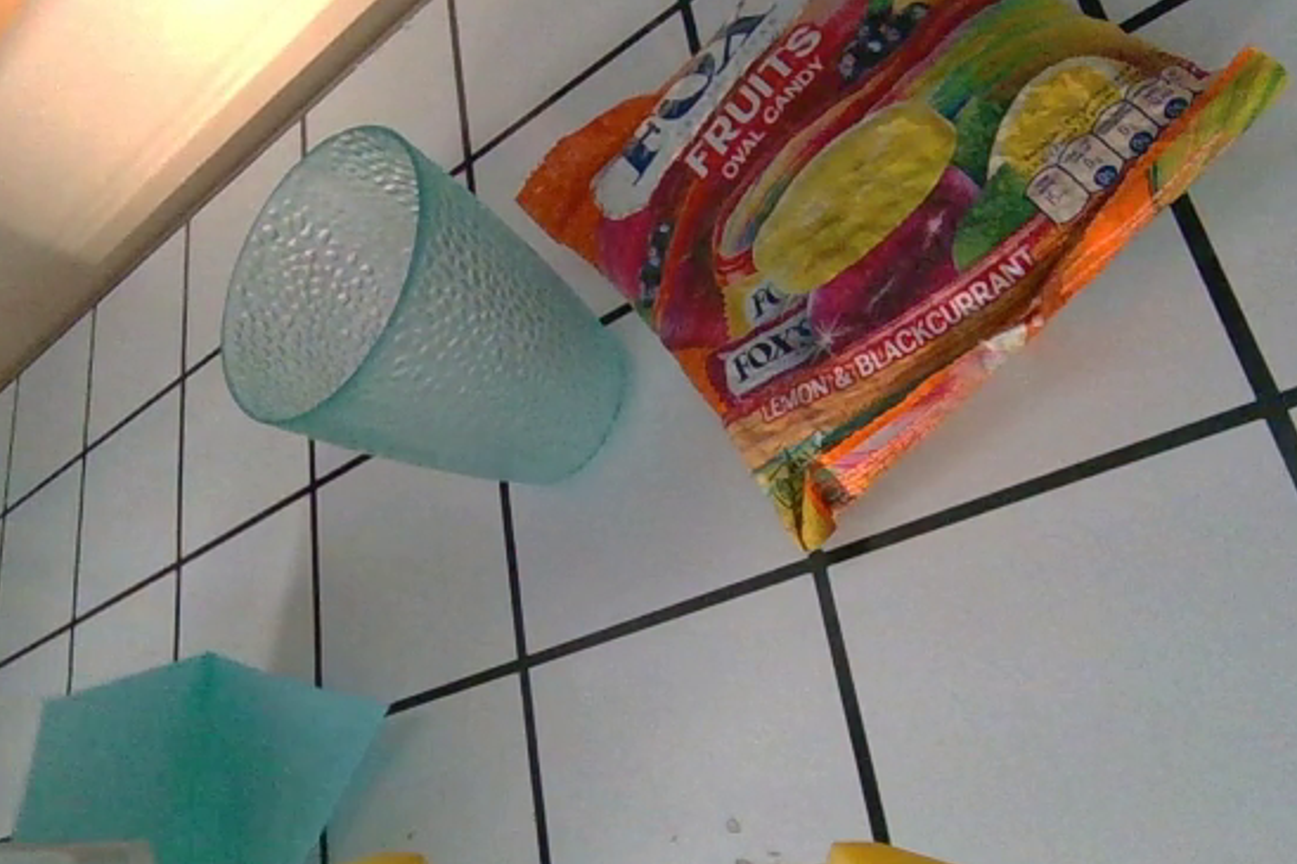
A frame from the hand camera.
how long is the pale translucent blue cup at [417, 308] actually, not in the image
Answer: That's around 11.1 cm.
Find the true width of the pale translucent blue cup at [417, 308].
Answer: I'd say 6.8 cm.
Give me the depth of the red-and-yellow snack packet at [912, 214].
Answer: It's about 20.7 cm away.
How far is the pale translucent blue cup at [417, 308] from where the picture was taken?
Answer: The pale translucent blue cup at [417, 308] sits about 20.4 cm away.
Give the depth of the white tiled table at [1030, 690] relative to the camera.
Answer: About 20.0 cm from the camera.
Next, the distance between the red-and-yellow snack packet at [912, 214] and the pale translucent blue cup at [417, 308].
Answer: Roughly 11.2 cm.
